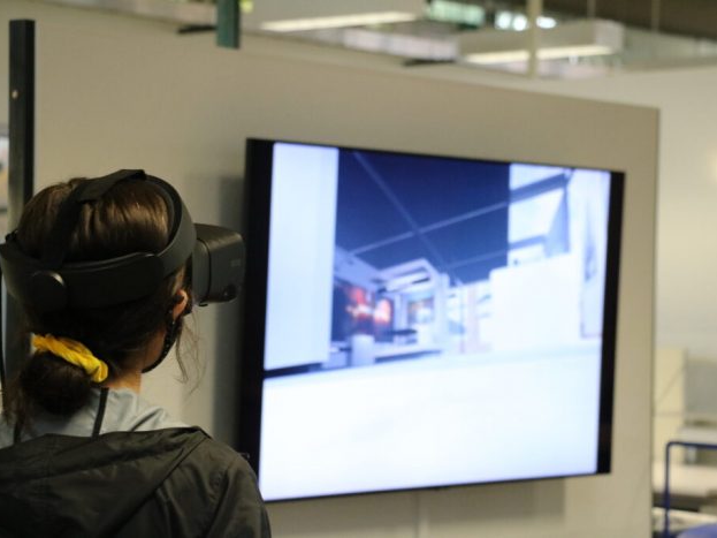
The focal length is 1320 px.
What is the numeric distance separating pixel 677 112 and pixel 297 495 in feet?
17.3

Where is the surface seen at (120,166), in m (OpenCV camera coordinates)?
(-0.51, -0.22, 2.83)

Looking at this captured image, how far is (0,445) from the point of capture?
131cm

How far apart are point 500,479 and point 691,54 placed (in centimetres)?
812

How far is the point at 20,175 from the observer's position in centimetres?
263

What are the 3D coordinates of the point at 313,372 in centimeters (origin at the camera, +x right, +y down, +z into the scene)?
(-10, 24, 302)

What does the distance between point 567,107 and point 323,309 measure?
1.09 metres

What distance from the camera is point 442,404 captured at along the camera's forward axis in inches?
129

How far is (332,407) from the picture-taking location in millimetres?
3056

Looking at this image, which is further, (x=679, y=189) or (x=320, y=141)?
(x=679, y=189)

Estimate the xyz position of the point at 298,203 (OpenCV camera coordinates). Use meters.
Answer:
(-0.13, -0.15, 2.96)

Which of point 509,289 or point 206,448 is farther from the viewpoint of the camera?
point 509,289

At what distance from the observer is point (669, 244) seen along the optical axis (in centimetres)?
775

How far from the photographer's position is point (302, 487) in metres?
3.03

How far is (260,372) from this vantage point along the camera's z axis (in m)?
2.95

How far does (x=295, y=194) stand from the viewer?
296cm

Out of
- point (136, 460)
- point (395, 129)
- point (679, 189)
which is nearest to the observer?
point (136, 460)

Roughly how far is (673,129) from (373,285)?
4.96 m

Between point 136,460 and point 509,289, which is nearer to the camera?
point 136,460

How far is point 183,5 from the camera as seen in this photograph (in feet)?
20.0

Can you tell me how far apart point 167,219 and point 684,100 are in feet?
22.3

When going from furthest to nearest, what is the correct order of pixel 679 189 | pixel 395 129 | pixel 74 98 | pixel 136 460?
pixel 679 189 > pixel 395 129 > pixel 74 98 > pixel 136 460

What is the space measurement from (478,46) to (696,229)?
1835 mm
